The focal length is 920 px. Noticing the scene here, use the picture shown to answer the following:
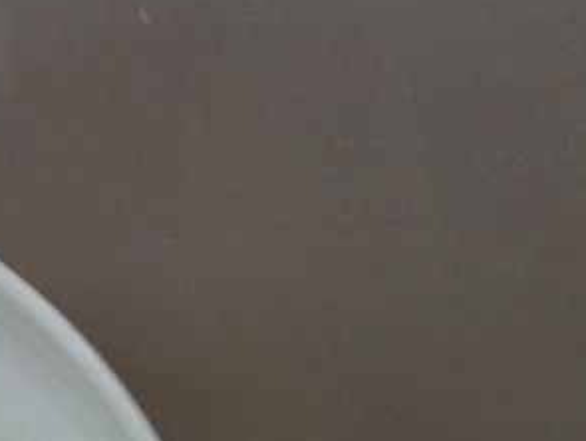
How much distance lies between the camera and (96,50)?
20.7 cm

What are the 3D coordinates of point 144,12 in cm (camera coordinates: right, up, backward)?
(-3.3, 4.7, -20.5)

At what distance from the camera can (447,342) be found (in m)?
0.20

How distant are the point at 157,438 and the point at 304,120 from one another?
3.09 inches

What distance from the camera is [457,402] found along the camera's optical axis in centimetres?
19.8

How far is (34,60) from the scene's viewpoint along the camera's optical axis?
21.0cm

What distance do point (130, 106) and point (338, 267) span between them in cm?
5.9

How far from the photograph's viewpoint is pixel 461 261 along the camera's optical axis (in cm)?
19.7

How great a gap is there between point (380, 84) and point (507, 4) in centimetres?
2.9

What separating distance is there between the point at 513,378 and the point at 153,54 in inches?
4.09

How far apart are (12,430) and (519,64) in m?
0.13

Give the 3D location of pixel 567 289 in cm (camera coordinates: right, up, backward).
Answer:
(5.5, -1.4, -19.4)

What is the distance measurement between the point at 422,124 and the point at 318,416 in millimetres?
67

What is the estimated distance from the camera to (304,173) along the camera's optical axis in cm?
20.1

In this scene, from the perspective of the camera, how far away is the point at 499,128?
19.4cm

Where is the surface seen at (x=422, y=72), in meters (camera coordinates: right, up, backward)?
(0.026, 0.030, -0.196)

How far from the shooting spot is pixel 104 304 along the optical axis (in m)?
0.21

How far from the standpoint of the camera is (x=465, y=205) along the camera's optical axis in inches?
7.72
